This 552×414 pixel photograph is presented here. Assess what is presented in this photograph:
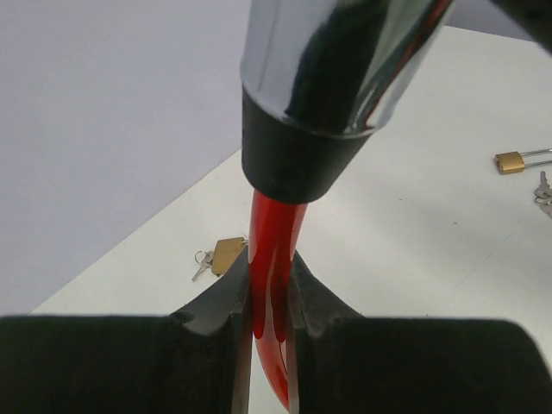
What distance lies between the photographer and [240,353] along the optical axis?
0.08m

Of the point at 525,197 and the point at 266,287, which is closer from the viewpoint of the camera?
the point at 266,287

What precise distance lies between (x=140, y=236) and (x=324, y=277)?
1.227ft

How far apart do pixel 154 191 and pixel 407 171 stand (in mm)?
443

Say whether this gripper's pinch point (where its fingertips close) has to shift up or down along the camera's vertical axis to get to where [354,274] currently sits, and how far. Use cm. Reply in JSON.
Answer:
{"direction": "down", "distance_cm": 6.3}

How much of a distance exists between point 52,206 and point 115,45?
0.27 m

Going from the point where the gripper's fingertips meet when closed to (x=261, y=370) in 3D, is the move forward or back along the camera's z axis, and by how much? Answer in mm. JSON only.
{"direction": "forward", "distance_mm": 262}

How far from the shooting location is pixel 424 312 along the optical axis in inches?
14.92

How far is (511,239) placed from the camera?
0.39 m

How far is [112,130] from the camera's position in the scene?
526 mm

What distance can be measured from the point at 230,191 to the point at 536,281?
1.512ft

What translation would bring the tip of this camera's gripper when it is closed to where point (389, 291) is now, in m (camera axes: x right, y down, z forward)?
(0.140, 0.078, 0.258)

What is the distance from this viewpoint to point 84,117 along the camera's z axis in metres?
0.49

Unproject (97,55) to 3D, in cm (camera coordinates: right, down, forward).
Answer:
(-25.2, -21.8, 46.2)

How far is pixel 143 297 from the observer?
1.775ft

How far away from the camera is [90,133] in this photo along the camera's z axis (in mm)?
511

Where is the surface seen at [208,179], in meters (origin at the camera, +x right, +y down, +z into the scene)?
(-0.137, -0.064, 0.658)

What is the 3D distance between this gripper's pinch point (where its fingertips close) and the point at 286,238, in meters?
0.06

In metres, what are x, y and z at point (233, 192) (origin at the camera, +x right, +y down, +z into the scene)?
(-0.081, -0.035, 0.610)

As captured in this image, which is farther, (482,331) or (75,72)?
(75,72)

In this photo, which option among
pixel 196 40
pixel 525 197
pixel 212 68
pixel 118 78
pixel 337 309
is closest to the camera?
pixel 337 309

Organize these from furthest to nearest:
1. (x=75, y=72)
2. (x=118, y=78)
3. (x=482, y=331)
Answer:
(x=118, y=78) > (x=75, y=72) > (x=482, y=331)

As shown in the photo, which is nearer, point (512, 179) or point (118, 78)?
point (512, 179)

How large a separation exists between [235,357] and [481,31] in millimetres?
810

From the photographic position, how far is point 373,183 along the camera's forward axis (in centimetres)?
51.0

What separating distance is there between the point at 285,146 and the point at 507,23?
0.78 metres

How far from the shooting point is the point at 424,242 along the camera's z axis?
42.7cm
